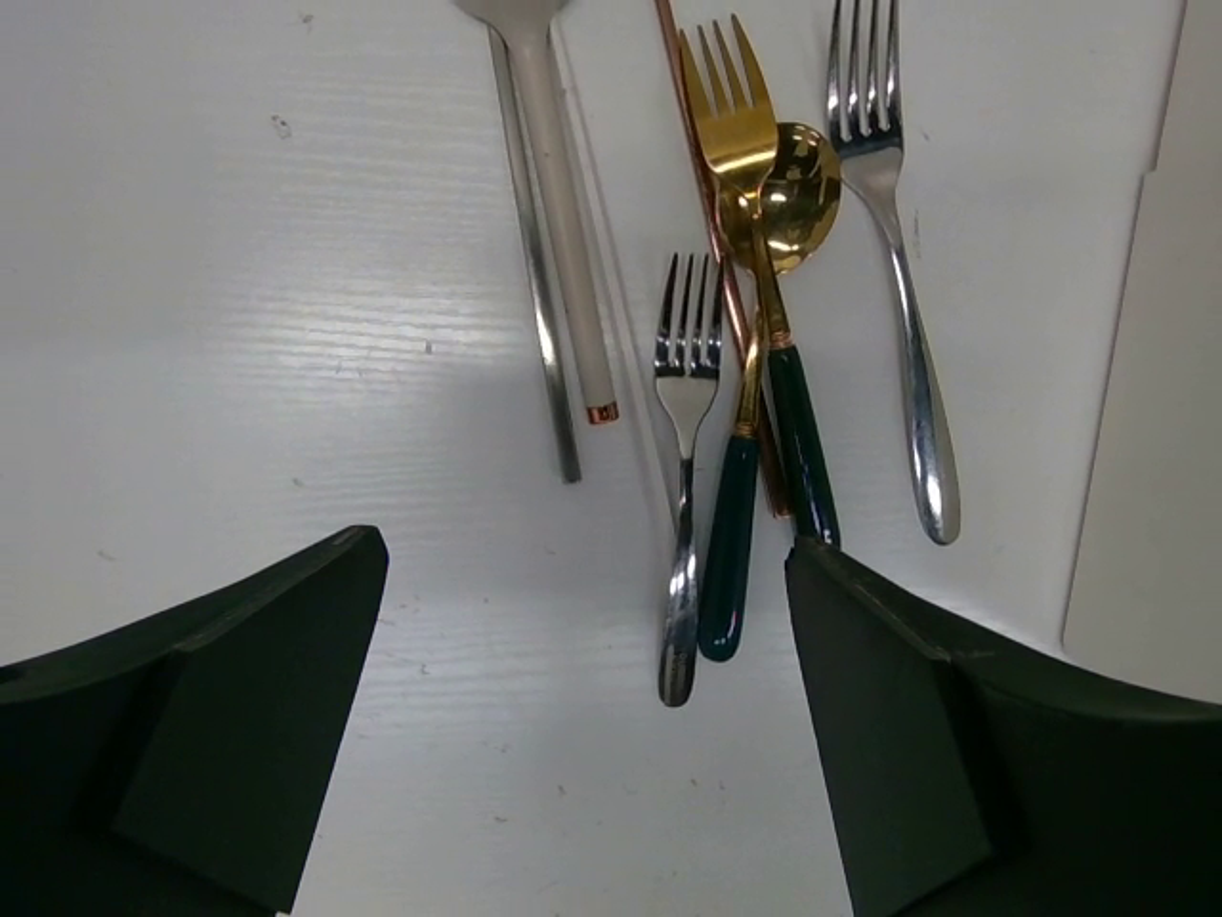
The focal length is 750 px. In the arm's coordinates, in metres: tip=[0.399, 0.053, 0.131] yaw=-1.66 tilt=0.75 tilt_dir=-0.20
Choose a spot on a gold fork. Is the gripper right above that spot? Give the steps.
Gold fork: at (736, 125)
Where the gripper would land: (563, 468)
Offset right in the picture ≈ 0.054 m
Offset up in the picture ≈ 0.111 m
Picture right, in the arm's axes = (cos(yaw), sin(yaw)) = (cos(-1.66), sin(-1.66)) = (-0.089, -0.996)
Picture up, in the arm's axes = (-sin(yaw), cos(yaw)) = (0.996, -0.089)
Move = offset right * picture right + offset up * picture up = 0.054 * (-0.089, -0.996) + 0.111 * (0.996, -0.089) = (0.106, -0.064) m
Goal = tip + move = (0.399, 0.053) + (0.106, -0.064) = (0.505, -0.011) m
Length of the move = sqrt(0.106^2 + (-0.064)^2) = 0.124 m
Lined up (within 0.02 m)? 0.124 >= 0.02, so no
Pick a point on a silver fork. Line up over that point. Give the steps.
Silver fork: at (684, 358)
Where the gripper would land: (563, 468)
Offset right in the picture ≈ 0.042 m
Offset up in the picture ≈ 0.039 m
Picture right, in the arm's axes = (cos(yaw), sin(yaw)) = (cos(-1.66), sin(-1.66)) = (-0.089, -0.996)
Picture up, in the arm's axes = (-sin(yaw), cos(yaw)) = (0.996, -0.089)
Move = offset right * picture right + offset up * picture up = 0.042 * (-0.089, -0.996) + 0.039 * (0.996, -0.089) = (0.035, -0.045) m
Goal = tip + move = (0.399, 0.053) + (0.035, -0.045) = (0.434, 0.008) m
Length of the move = sqrt(0.035^2 + (-0.045)^2) = 0.057 m
Lined up to begin with (within 0.02 m)? 0.057 >= 0.02, so no
